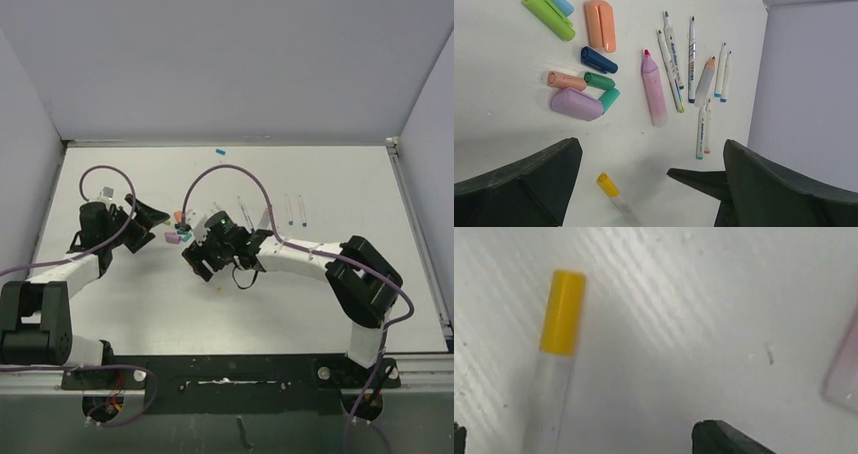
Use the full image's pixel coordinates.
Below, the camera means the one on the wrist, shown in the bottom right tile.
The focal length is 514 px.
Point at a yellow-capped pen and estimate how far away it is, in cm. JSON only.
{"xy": [540, 446], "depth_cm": 19.6}
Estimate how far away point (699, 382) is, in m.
0.194
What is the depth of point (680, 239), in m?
0.189
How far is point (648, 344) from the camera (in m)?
0.193
